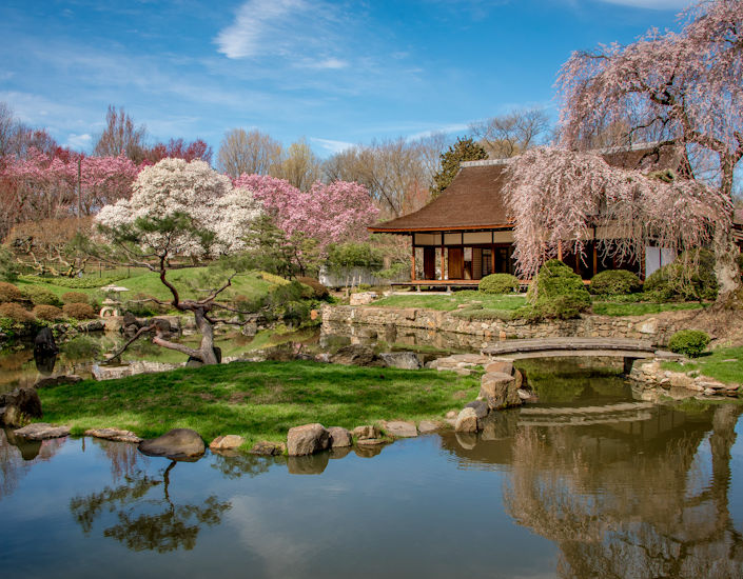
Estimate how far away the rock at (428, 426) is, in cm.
828.1
